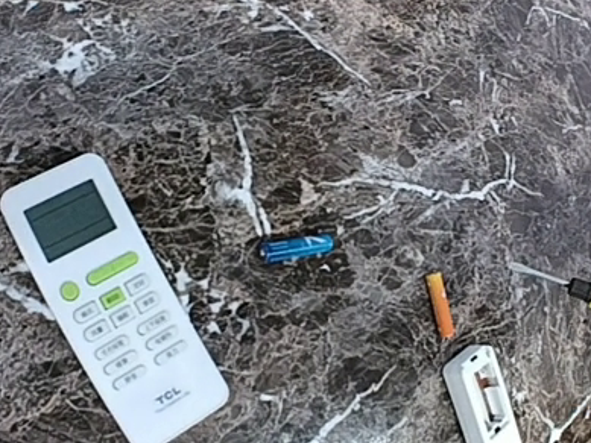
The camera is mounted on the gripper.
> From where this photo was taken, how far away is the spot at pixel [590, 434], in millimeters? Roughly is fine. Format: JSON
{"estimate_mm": 409}
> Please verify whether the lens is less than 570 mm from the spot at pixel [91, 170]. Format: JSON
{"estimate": true}
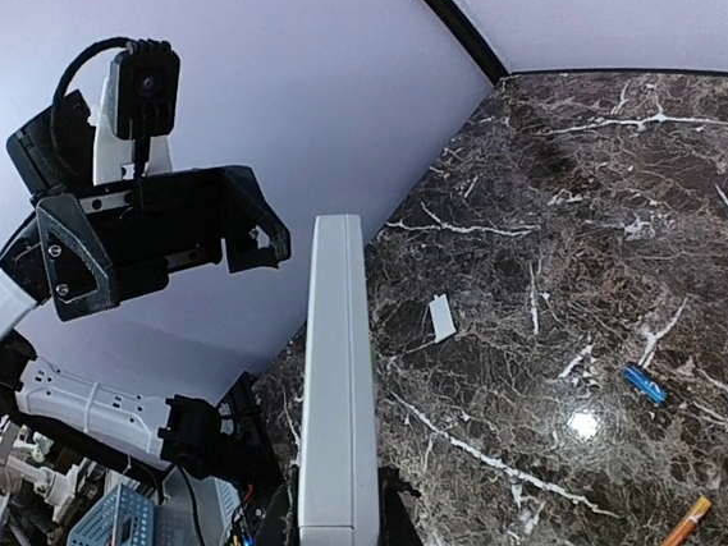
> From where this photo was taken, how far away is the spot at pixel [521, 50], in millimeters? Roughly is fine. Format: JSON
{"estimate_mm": 656}
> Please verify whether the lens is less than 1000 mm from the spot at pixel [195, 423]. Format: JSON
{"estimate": true}
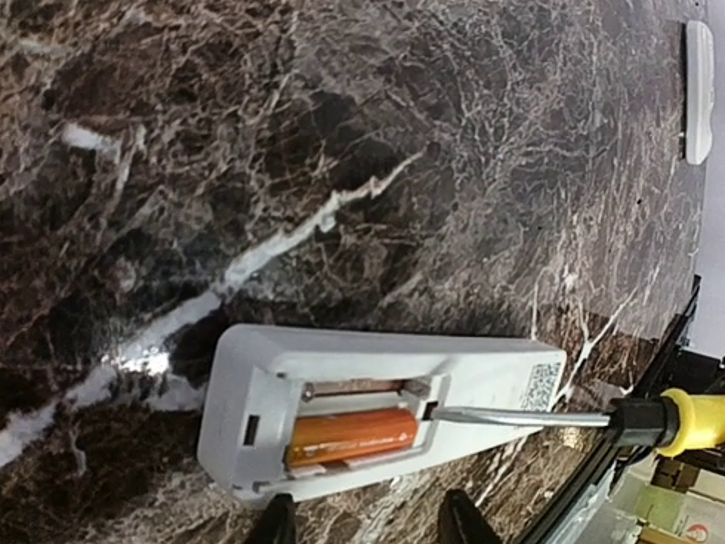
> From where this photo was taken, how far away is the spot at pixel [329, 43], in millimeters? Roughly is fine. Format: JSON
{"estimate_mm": 106}
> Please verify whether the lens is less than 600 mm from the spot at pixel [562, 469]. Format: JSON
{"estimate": true}
